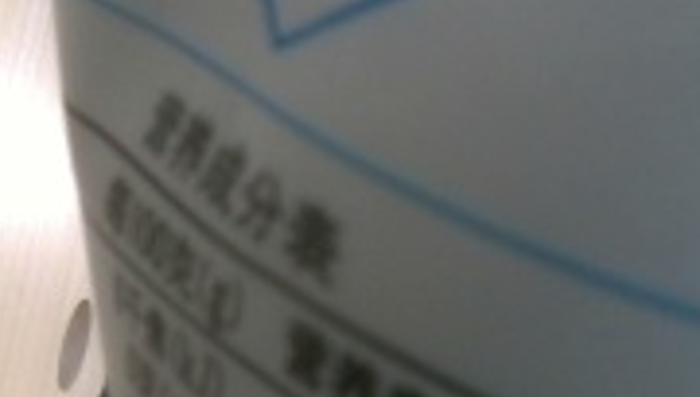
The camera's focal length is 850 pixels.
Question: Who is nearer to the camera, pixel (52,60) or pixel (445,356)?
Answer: That would be pixel (445,356).

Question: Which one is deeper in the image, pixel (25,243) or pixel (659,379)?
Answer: Pixel (25,243) is further away.

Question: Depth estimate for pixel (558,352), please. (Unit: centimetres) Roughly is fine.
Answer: Roughly 5 cm.

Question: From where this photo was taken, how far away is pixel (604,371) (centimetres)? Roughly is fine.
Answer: Its depth is about 5 cm.

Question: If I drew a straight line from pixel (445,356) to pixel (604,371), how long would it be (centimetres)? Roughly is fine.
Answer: That's roughly 1 cm.

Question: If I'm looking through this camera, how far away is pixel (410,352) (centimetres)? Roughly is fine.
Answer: I'd estimate 5 cm.

